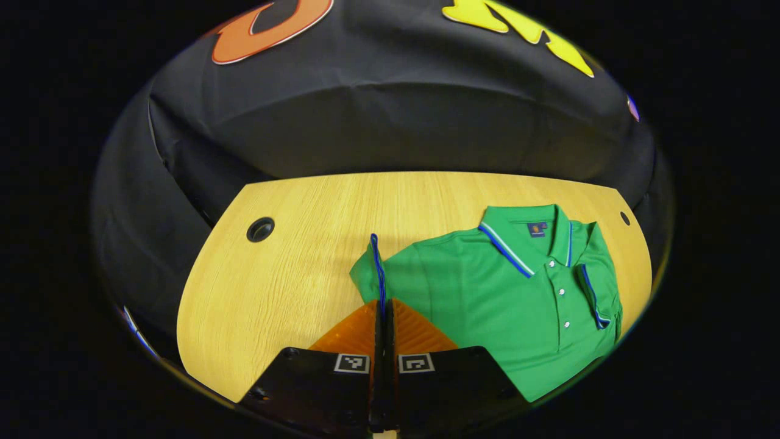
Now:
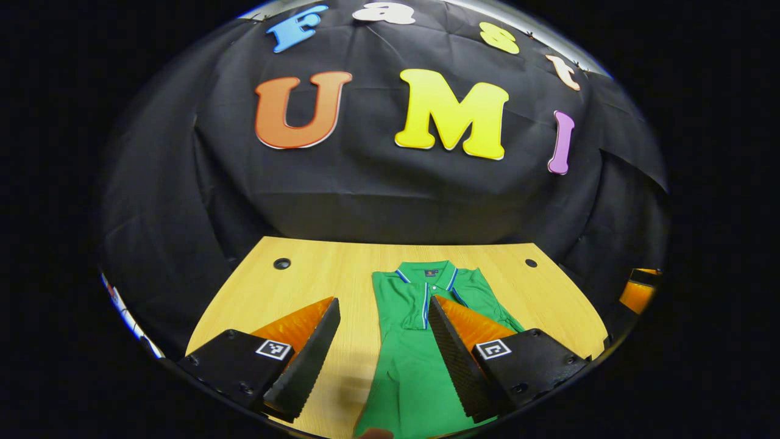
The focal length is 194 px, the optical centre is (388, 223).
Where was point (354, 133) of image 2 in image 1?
[366, 3]
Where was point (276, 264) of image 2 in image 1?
[254, 232]
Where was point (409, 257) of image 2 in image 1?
[492, 196]
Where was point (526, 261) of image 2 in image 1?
[621, 214]
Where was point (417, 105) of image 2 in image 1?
out of view
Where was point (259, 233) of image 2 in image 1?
[242, 182]
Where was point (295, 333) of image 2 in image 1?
on the gripper
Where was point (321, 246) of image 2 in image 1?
[331, 185]
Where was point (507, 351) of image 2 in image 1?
on the gripper
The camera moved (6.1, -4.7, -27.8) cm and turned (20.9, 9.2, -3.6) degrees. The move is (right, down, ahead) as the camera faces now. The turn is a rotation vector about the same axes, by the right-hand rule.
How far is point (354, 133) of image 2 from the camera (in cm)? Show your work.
Same point in image 1: (366, 3)
Lens distortion: too large to triangulate
Depth by eye: about 48.6 cm
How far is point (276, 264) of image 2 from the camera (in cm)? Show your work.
Same point in image 1: (254, 232)
Lens distortion: too large to triangulate
Depth by eye: about 48.2 cm
